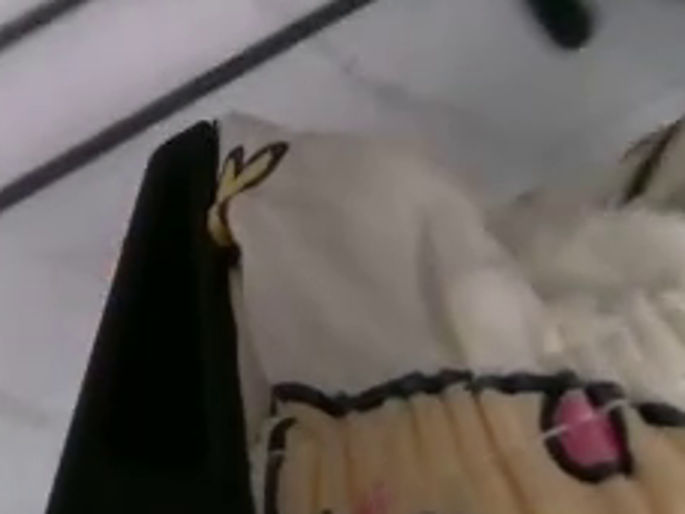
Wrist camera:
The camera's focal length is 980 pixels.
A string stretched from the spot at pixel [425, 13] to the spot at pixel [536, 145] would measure 6.0 inches.
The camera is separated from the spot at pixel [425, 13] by 35.4 inches.
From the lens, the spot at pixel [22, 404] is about 31.9 inches away.
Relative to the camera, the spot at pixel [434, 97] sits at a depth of 34.8 inches.
